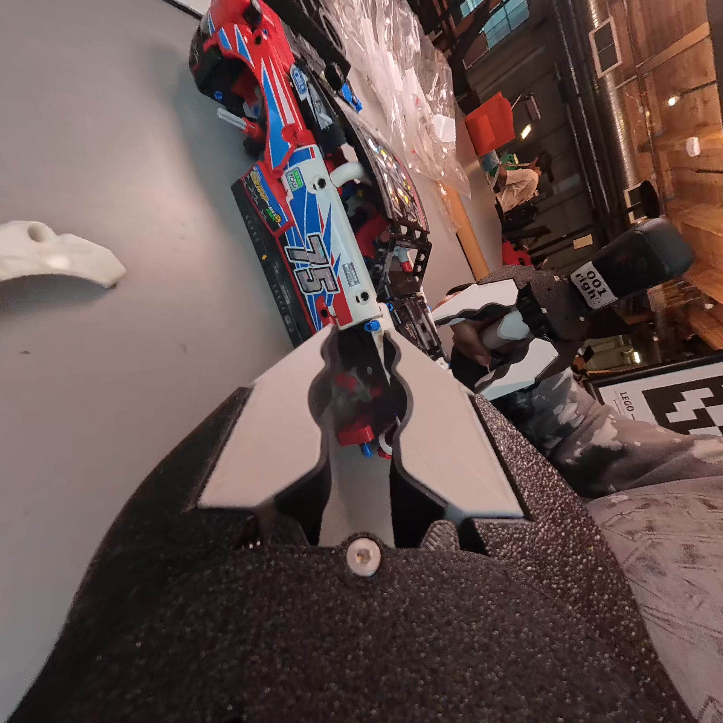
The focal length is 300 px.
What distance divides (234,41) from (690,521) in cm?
49.0

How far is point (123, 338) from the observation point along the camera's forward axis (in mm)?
108

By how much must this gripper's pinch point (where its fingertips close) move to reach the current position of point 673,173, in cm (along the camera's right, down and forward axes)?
(499.7, -299.8, 470.6)

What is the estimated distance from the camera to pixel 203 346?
131 mm

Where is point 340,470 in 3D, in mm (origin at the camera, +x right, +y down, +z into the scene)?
(-12, 64, 178)

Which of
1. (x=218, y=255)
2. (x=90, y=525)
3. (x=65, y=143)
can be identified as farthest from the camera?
(x=218, y=255)

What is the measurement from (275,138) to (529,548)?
188 mm

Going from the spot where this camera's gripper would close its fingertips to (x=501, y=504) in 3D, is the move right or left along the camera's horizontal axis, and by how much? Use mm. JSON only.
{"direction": "right", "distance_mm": 29}

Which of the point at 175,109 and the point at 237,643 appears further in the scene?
the point at 175,109

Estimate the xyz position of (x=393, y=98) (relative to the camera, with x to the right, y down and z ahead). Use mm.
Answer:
(43, -348, 401)

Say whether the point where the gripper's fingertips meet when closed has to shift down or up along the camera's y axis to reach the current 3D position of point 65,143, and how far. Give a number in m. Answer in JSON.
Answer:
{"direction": "up", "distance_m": 0.064}

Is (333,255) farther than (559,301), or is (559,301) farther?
(559,301)

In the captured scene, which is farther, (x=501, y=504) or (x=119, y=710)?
(x=501, y=504)

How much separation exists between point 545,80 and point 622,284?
7.074 m

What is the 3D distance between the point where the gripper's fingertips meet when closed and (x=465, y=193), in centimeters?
53.4

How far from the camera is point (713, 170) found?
13.513 ft

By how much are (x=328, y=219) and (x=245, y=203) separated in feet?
0.169

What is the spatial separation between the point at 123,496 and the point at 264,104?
19.5cm

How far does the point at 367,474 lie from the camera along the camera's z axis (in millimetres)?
195

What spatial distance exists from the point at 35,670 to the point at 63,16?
222 millimetres

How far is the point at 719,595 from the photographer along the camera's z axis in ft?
0.731

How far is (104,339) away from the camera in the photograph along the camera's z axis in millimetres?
103

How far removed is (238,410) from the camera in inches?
3.45

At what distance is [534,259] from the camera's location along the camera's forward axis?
499.7 centimetres

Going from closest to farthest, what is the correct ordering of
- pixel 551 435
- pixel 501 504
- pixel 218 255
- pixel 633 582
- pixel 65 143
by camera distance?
pixel 501 504, pixel 65 143, pixel 218 255, pixel 633 582, pixel 551 435

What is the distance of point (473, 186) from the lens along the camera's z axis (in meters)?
1.000

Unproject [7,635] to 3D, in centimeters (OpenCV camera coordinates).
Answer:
(-8.4, 6.5, 7.2)
